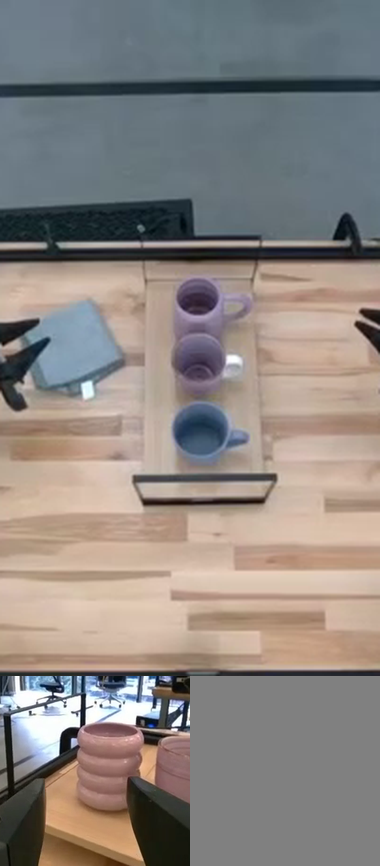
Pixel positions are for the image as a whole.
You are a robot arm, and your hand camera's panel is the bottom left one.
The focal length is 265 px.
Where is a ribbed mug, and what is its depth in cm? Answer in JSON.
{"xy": [111, 766], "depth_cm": 33.0}
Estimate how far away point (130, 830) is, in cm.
32.2
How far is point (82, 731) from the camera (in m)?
0.35
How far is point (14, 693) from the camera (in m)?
4.67
